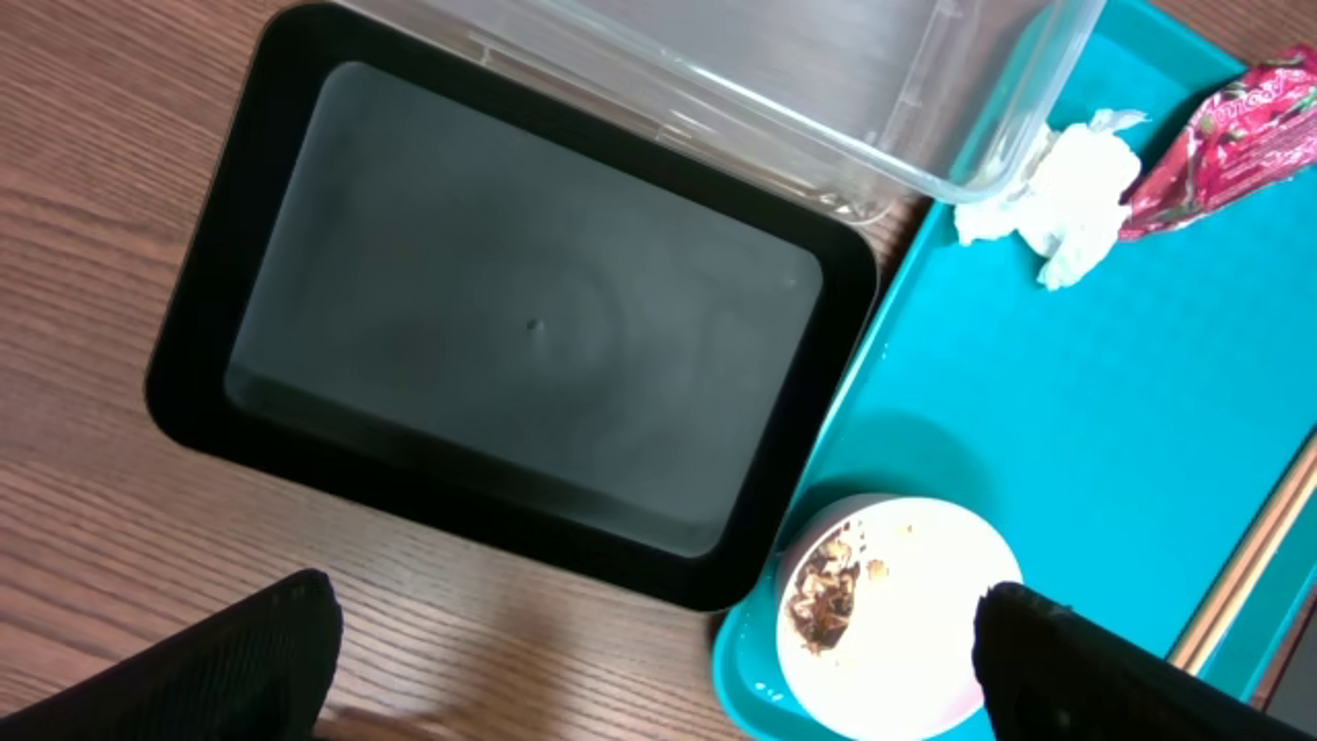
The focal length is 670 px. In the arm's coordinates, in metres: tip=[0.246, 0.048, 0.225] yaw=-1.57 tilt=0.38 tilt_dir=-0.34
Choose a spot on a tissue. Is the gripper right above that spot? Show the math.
Tissue: at (1058, 204)
Spot straight below the gripper: (595, 394)
Gap right in the image ≈ 0.216 m
Gap up in the image ≈ 0.093 m
Image right, in the arm's axes = (cos(yaw), sin(yaw)) = (cos(-1.57), sin(-1.57)) = (0.001, -1.000)
Image up, in the arm's axes = (-sin(yaw), cos(yaw)) = (1.000, 0.001)
Move = gap right × image right + gap up × image up = 0.216 × (0.001, -1.000) + 0.093 × (1.000, 0.001) = (0.093, -0.216) m
Goal = tip + move = (0.246, 0.048) + (0.093, -0.216) = (0.339, -0.168) m
Distance to move = √(0.093² + (-0.216)²) = 0.235 m
Lined up (within 0.02 m)? 0.235 ≥ 0.02, so no
